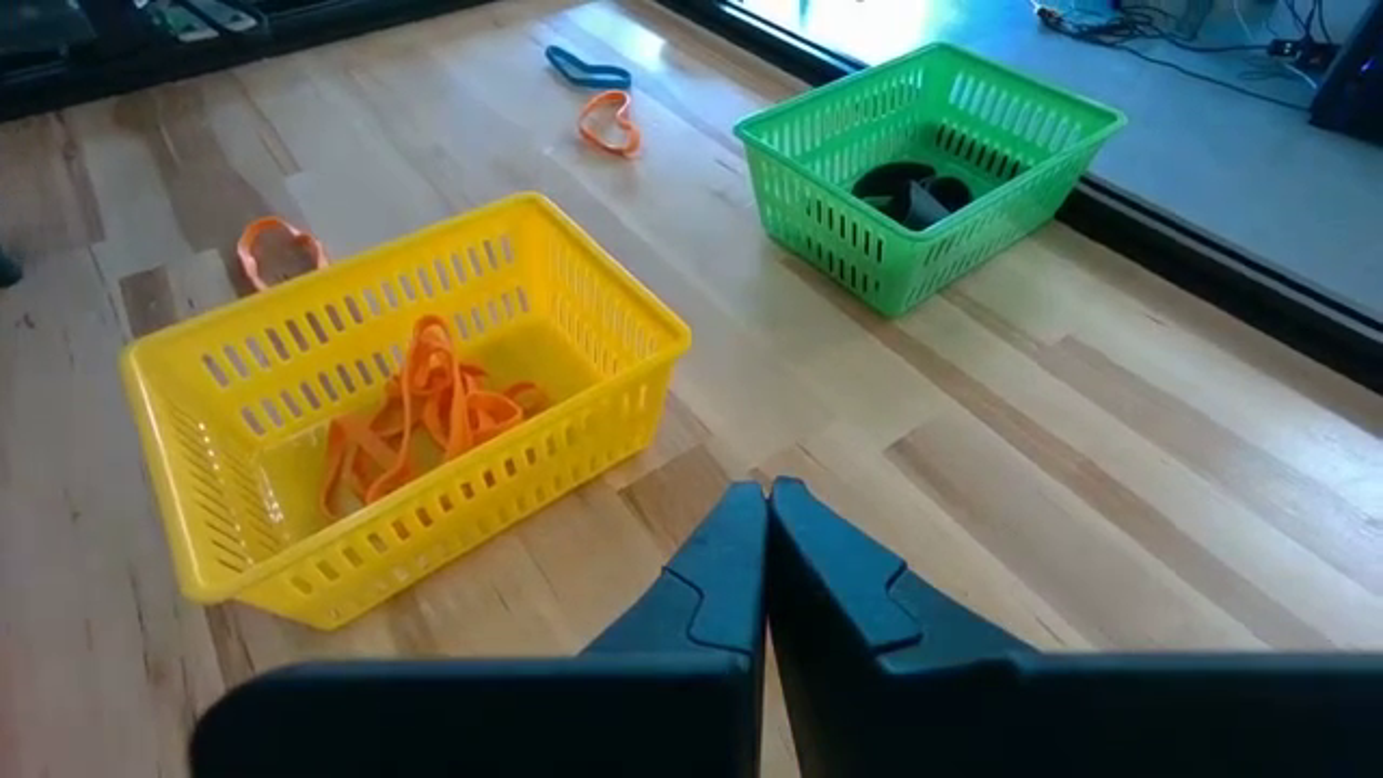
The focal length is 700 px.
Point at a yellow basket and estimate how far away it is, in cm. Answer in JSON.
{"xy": [243, 379], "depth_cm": 24.7}
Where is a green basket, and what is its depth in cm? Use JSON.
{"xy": [938, 109], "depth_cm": 39.0}
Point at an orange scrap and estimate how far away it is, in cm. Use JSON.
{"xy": [439, 398], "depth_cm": 25.6}
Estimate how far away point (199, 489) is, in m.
0.20
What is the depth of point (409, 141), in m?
0.42
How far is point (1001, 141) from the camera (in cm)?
36.9
